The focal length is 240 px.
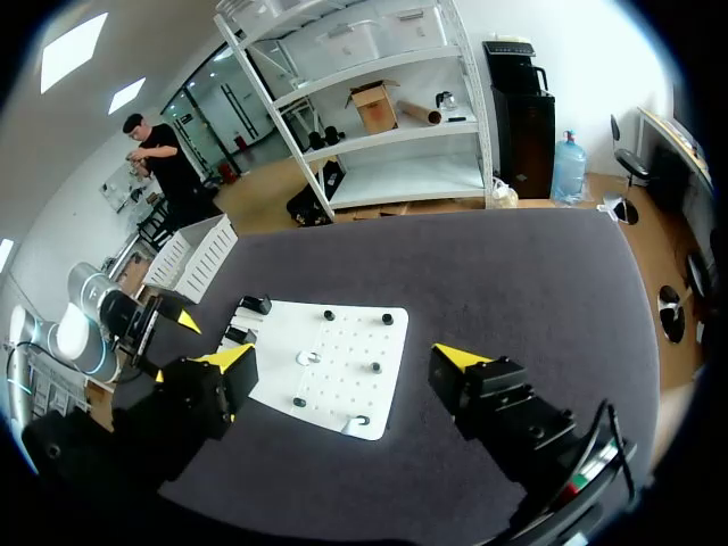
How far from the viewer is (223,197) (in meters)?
3.643

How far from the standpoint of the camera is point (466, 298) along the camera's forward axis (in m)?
0.267

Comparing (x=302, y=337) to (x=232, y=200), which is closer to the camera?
(x=302, y=337)

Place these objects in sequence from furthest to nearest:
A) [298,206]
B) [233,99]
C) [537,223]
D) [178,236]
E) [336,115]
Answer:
[233,99] > [298,206] > [336,115] > [178,236] > [537,223]

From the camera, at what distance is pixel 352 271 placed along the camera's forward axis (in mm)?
370

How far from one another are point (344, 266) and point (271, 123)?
3836mm

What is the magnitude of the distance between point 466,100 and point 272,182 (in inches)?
102.22

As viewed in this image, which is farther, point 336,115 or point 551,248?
point 336,115

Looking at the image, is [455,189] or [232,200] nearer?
[455,189]

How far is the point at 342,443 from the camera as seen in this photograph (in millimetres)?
209

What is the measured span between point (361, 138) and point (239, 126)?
10.720 ft

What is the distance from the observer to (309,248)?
0.449m

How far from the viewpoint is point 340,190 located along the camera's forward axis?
1.786 metres

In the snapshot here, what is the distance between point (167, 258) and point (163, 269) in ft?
0.133

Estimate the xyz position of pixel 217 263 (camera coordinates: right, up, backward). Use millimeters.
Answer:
(-332, 5, -541)

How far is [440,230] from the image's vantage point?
0.355 m

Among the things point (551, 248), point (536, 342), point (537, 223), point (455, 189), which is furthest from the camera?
point (455, 189)

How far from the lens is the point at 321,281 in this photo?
14.95 inches

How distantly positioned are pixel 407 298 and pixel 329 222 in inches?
62.20

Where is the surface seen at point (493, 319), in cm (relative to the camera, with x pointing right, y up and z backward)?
(16.4, -6.2, -23.6)

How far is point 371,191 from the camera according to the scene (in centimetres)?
161.6

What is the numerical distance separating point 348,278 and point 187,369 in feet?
0.999

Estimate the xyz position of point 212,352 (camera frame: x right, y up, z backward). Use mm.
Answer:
(-251, -159, -367)
